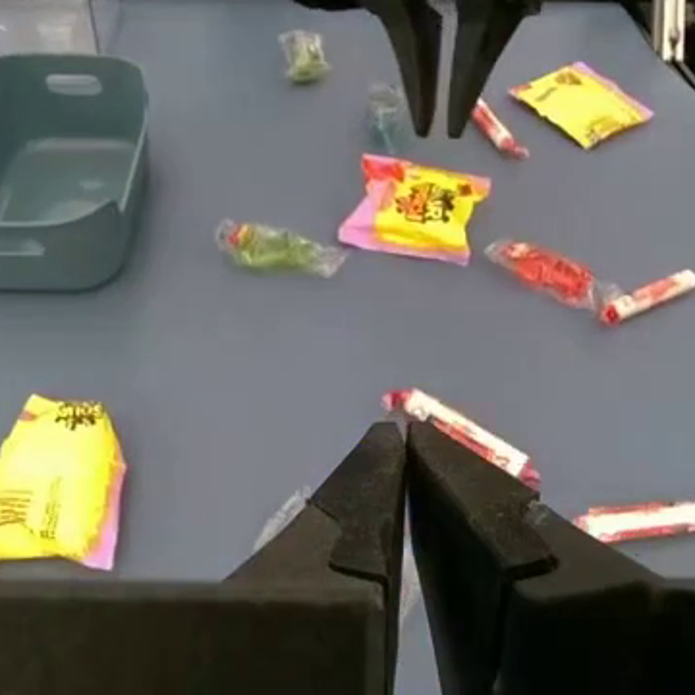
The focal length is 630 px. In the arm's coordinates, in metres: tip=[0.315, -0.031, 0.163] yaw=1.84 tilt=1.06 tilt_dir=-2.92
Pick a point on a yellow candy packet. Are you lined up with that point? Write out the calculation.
Yellow candy packet: pixel (43, 514)
Spot straight below the gripper: (345, 688)
Offset right in the image ≈ -0.122 m
Offset up in the image ≈ 0.057 m
Image right, in the arm's axes = (cos(yaw), sin(yaw)) = (cos(1.84), sin(1.84)) = (-0.266, 0.964)
Image up, in the arm's axes = (-sin(yaw), cos(yaw)) = (-0.964, -0.266)
Move = offset right × image right + offset up × image up = -0.122 × (-0.266, 0.964) + 0.057 × (-0.964, -0.266) = (-0.022, -0.133) m
New position = tip + move = (0.315, -0.031) + (-0.022, -0.133) = (0.293, -0.164) m
Length of the move = √((-0.022)² + (-0.133)²) = 0.135 m
Lined up (within 0.02 m)? 0.135 ≥ 0.02, so no
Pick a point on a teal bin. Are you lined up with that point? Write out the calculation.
Teal bin: pixel (22, 184)
Spot straight below the gripper: (345, 688)
Offset right in the image ≈ -0.203 m
Offset up in the image ≈ 0.278 m
Image right, in the arm's axes = (cos(yaw), sin(yaw)) = (cos(1.84), sin(1.84)) = (-0.266, 0.964)
Image up, in the arm's axes = (-sin(yaw), cos(yaw)) = (-0.964, -0.266)
Move = offset right × image right + offset up × image up = -0.203 × (-0.266, 0.964) + 0.278 × (-0.964, -0.266) = (-0.214, -0.270) m
New position = tip + move = (0.315, -0.031) + (-0.214, -0.270) = (0.101, -0.301) m
Length of the move = √((-0.214)² + (-0.270)²) = 0.345 m
Lined up (within 0.02 m)? 0.345 ≥ 0.02, so no
